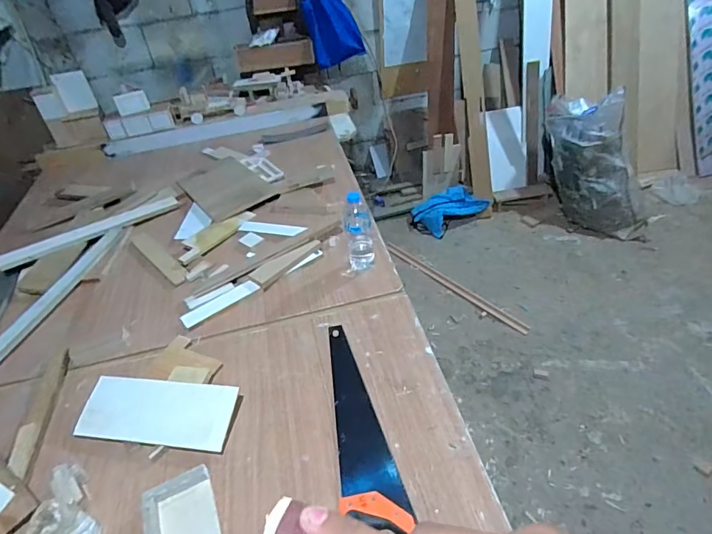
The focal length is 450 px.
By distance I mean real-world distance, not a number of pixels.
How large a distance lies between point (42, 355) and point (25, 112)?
1797mm

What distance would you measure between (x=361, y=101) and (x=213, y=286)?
1.889 m

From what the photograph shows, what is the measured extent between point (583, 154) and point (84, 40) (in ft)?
8.061

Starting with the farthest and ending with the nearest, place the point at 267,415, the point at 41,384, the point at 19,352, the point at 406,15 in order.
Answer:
the point at 406,15, the point at 19,352, the point at 41,384, the point at 267,415

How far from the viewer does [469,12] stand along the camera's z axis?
91.46 inches

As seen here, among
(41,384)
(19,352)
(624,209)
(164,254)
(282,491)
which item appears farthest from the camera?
(624,209)

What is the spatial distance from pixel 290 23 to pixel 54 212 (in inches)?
56.59

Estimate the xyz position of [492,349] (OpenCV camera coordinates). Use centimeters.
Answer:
(56.1, 33.7, 183.3)

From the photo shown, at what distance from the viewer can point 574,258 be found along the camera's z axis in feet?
7.370

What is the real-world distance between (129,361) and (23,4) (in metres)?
1.881

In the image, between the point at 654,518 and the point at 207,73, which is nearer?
the point at 654,518

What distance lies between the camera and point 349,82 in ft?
8.623

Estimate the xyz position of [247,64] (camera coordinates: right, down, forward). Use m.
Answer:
(-0.534, -1.000, 2.218)

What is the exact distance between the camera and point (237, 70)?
7.899 ft

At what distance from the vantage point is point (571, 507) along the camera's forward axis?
4.450ft

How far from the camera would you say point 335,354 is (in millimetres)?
964

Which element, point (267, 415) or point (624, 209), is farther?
point (624, 209)

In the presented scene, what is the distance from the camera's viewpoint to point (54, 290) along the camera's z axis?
121.7 cm

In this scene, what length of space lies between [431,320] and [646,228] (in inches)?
50.95

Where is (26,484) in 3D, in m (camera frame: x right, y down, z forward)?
(-0.599, 0.395, 0.822)

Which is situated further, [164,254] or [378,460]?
[164,254]

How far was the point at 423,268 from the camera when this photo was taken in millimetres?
2280

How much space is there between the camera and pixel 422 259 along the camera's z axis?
7.657 feet
